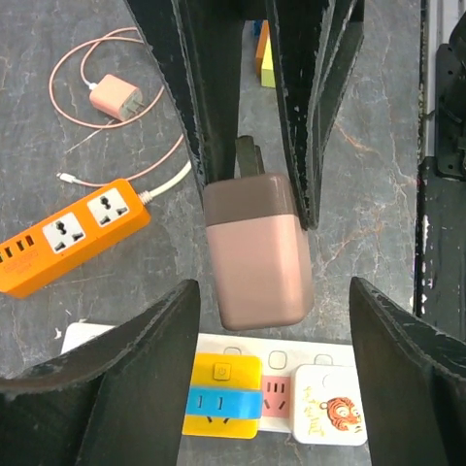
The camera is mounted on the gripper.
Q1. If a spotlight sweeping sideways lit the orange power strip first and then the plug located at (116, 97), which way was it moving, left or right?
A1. right

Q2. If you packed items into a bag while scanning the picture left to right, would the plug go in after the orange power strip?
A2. yes

